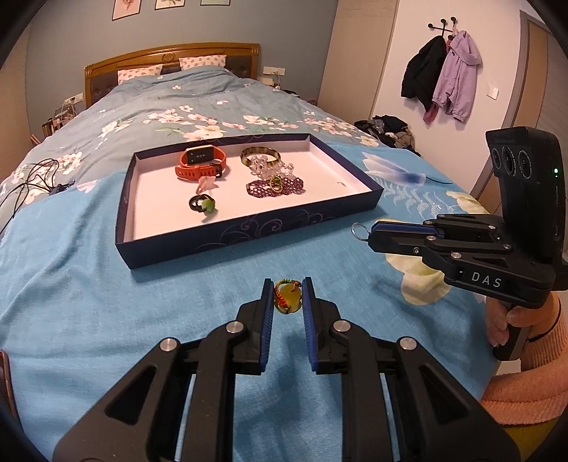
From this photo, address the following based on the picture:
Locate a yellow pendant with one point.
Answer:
(287,297)

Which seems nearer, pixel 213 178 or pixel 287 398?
pixel 287 398

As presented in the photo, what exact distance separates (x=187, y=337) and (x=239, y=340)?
0.079 metres

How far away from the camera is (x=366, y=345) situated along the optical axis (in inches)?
2.60

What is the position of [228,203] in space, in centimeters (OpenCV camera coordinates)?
(-6.4, -2.8, 23.5)

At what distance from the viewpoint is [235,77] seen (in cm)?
151.0

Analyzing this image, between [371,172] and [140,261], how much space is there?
365 mm

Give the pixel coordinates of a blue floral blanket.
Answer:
(89, 302)

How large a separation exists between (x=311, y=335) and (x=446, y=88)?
5.555ft

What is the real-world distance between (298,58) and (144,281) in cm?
264.7

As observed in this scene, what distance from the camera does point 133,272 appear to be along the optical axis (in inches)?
5.99

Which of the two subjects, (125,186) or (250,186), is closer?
(125,186)

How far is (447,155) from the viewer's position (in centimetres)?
123.3

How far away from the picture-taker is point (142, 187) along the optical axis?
0.234m

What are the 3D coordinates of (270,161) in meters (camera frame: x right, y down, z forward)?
(-0.025, -0.104, 0.323)

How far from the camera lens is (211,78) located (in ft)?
4.503

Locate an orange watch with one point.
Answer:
(201,162)

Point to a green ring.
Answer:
(202,204)

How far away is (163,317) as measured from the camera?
0.432ft

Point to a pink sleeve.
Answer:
(533, 384)

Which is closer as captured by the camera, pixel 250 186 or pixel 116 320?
pixel 116 320

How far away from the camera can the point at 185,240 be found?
0.164 m

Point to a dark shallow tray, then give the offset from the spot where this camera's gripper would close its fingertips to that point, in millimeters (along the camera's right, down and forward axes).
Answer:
(249, 227), offset (-33, -36, 59)
